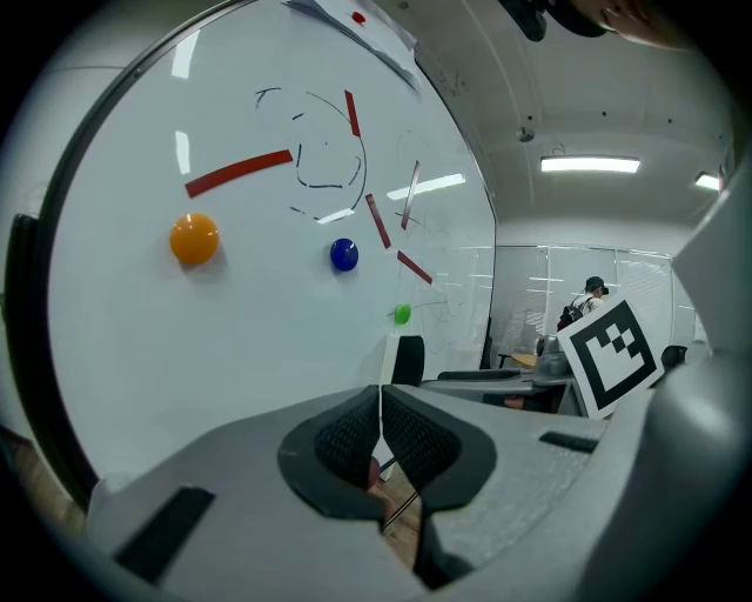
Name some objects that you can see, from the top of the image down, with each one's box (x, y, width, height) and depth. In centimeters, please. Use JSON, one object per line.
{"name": "blue ball", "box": [330, 239, 28, 33], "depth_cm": 14.8}
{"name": "green ball", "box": [395, 303, 16, 22], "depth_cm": 22.6}

